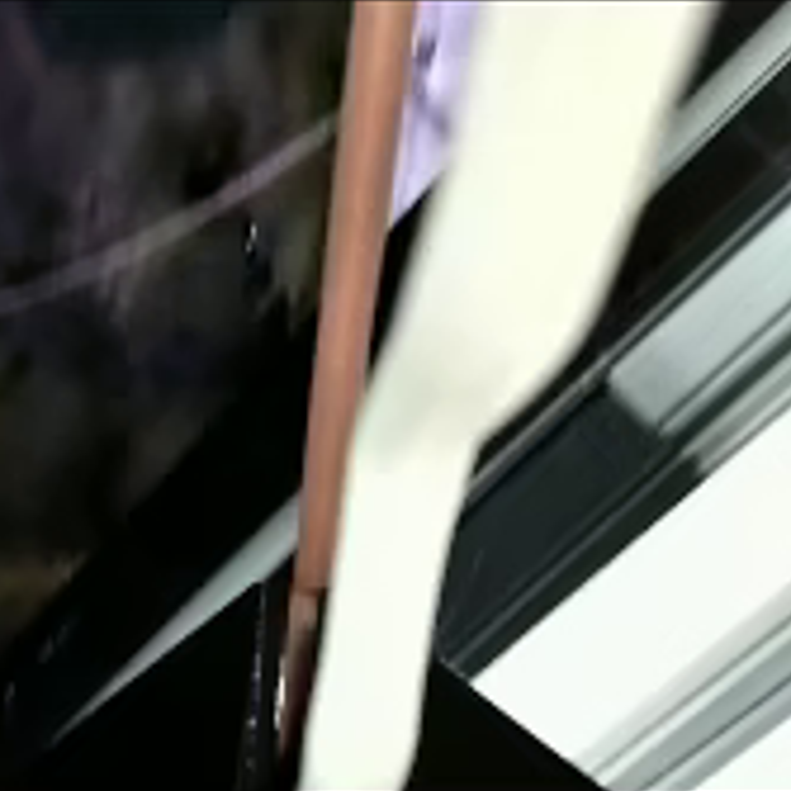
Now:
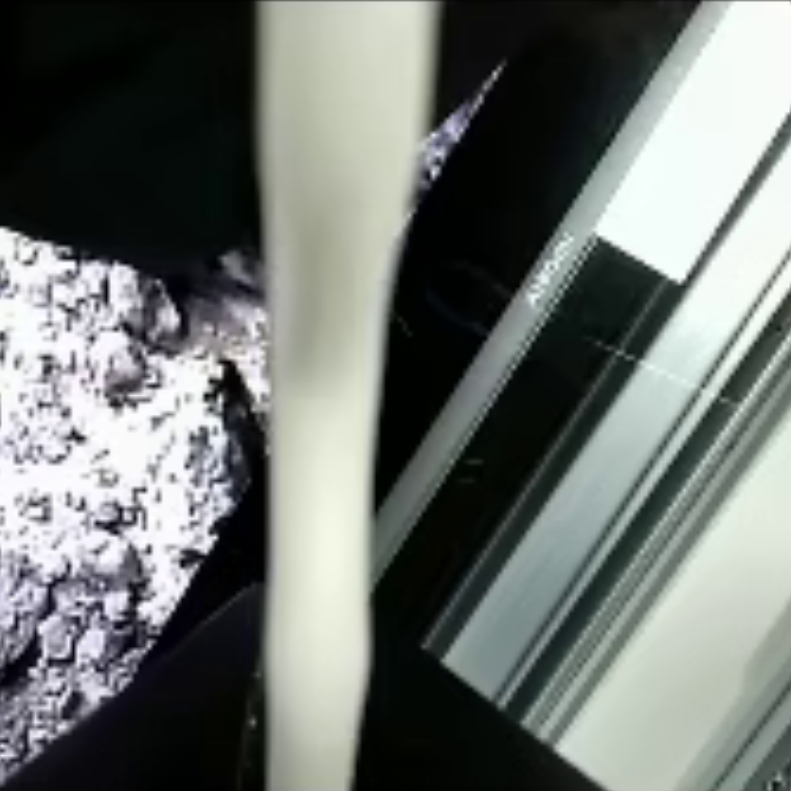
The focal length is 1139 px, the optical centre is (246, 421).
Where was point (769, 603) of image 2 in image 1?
out of view
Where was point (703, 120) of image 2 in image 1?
out of view
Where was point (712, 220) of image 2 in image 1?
out of view
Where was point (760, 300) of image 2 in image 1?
out of view
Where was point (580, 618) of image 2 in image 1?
out of view
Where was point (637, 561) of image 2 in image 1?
out of view
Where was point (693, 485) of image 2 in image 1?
out of view
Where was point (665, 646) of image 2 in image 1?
out of view
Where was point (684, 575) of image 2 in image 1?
out of view
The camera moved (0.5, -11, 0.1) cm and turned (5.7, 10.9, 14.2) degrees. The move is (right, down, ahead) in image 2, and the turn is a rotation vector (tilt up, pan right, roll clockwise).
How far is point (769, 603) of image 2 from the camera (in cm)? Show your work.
Same point in image 1: out of view, so can't triangulate
Estimated depth ≈ 33.3 cm
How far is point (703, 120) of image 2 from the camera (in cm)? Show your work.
Same point in image 1: out of view, so can't triangulate
Estimated depth ≈ 31.0 cm
